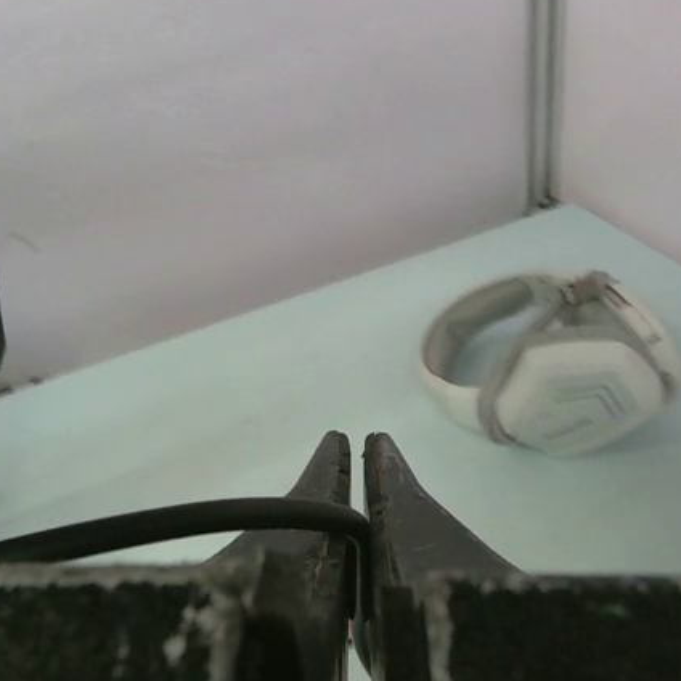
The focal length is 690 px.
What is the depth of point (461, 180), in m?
0.861
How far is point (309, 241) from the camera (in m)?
0.826
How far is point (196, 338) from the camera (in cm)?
72.7
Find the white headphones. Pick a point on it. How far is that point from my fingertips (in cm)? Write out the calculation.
Where the fingertips would meet: at (357, 447), depth ~ 14.9 cm
White headphones: at (583, 379), depth ~ 46.9 cm
Ahead = object depth - fingertip depth = 46.9 - 14.9 = 32.0 cm
Right of the fingertips ~ 15.2 cm
Down from the fingertips ~ -0.7 cm
Straight-line distance = sqrt(ahead**2 + right**2 + down**2) = sqrt(32.0**2 + 15.2**2 + (-0.7)**2) = 35.4 cm
